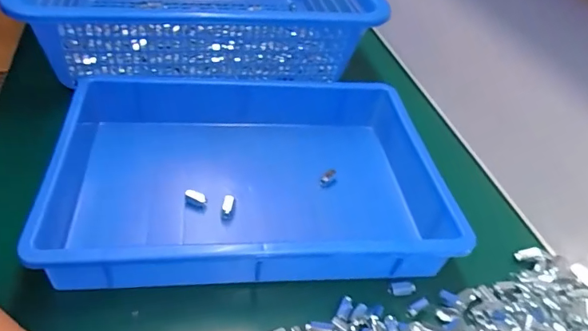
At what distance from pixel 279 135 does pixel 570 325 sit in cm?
33.5

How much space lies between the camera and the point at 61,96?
0.556 metres

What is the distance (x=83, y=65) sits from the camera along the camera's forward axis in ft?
1.761

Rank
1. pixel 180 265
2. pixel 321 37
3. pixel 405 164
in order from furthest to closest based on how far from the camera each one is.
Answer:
1. pixel 321 37
2. pixel 405 164
3. pixel 180 265

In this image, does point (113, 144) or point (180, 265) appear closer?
point (180, 265)

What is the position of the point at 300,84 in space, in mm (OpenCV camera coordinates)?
(8, -96, 531)

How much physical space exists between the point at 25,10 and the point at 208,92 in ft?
0.672

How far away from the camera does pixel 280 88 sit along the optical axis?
52.9 centimetres

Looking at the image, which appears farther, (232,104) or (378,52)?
(378,52)

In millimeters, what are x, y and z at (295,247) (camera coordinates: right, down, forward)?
(1, 64, 368)

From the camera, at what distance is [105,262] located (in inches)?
13.37

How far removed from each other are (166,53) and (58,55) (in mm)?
124

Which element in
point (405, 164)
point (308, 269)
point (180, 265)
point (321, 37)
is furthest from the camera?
point (321, 37)

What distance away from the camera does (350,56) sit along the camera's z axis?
614mm

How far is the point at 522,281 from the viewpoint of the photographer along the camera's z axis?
0.442 m

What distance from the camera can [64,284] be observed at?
0.365 meters

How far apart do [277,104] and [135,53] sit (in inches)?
7.46

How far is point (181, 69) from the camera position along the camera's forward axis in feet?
1.925

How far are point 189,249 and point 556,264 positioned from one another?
1.149 ft

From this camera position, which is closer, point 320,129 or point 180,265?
point 180,265

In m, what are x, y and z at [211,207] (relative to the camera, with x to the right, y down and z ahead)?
(-0.083, 0.042, 0.456)

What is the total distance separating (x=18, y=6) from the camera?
44.2 centimetres

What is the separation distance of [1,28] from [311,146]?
37.00 inches
